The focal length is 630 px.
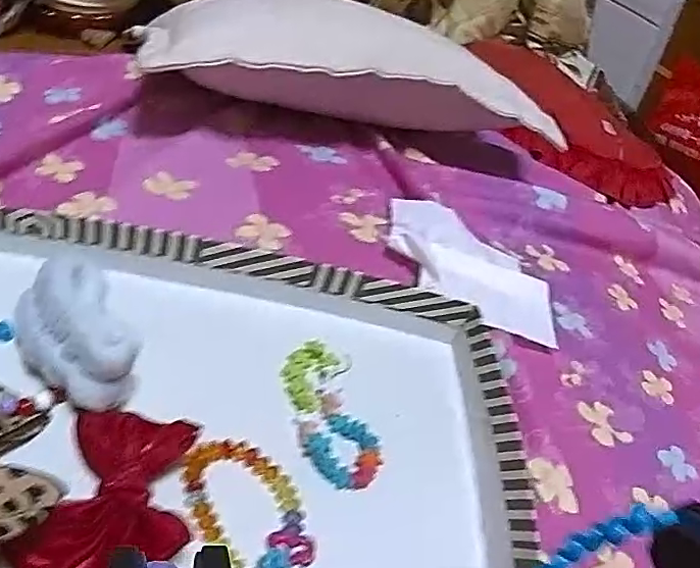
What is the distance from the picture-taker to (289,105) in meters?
0.591

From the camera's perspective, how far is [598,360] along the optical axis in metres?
0.490

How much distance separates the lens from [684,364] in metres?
0.549

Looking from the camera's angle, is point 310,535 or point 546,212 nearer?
point 310,535

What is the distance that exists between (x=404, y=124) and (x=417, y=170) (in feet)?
0.243

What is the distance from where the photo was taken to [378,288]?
1.296 feet

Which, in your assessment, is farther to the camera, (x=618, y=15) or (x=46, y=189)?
(x=618, y=15)

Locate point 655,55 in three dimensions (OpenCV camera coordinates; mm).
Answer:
(743, -551, 1286)

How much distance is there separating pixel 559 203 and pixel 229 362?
428 mm

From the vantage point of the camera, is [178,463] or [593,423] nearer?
[178,463]

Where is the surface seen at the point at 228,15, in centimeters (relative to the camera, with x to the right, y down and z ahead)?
(-9.4, -24.5, 52.6)

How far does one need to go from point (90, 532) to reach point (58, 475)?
0.156 ft

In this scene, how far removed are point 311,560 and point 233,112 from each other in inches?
17.78

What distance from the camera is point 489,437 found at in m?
0.349

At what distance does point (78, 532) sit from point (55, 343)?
0.094m

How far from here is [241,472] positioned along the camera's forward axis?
29.2 centimetres

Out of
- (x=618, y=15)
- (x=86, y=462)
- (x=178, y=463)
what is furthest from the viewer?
(x=618, y=15)

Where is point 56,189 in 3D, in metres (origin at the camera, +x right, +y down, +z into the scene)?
(-0.211, -0.077, 0.427)

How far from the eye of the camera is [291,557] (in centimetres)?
26.4

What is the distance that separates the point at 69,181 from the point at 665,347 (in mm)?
548

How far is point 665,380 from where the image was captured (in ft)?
1.684

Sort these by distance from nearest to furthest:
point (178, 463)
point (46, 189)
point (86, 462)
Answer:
point (86, 462)
point (178, 463)
point (46, 189)

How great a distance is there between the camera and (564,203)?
2.074 ft
